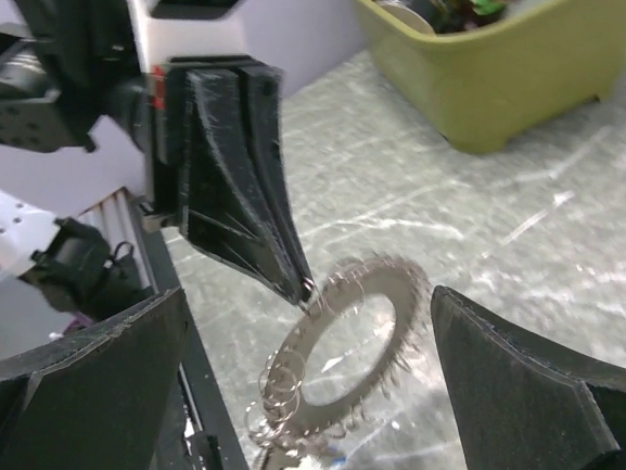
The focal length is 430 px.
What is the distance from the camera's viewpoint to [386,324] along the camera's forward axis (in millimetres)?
430

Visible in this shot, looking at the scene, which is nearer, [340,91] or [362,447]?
[362,447]

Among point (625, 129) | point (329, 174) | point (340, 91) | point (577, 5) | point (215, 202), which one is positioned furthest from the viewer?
point (340, 91)

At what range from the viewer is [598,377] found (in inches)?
2.74

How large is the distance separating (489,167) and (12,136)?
1.553 ft

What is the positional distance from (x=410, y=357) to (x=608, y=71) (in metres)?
0.396

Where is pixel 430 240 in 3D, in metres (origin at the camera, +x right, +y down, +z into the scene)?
(0.132, 0.006, 0.477)

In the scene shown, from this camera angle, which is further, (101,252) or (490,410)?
(101,252)

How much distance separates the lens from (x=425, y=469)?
33.4 centimetres

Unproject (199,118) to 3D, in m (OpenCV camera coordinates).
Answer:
(-0.054, -0.055, 0.204)

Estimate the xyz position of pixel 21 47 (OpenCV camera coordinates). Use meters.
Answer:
(-0.187, -0.120, 0.277)

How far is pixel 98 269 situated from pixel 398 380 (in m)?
0.365

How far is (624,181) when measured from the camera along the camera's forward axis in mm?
436

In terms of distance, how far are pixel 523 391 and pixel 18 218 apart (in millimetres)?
508

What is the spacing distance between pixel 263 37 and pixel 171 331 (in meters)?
0.723

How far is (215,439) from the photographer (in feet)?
1.371

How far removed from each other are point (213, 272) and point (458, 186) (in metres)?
0.332

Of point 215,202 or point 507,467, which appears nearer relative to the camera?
point 507,467

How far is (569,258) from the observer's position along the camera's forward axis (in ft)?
1.325

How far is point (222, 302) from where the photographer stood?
0.528 meters

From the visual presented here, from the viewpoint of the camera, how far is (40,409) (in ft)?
0.241

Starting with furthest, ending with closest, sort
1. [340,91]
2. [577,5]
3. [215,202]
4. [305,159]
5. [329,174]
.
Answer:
[340,91], [305,159], [329,174], [577,5], [215,202]

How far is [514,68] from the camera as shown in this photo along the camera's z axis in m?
0.431
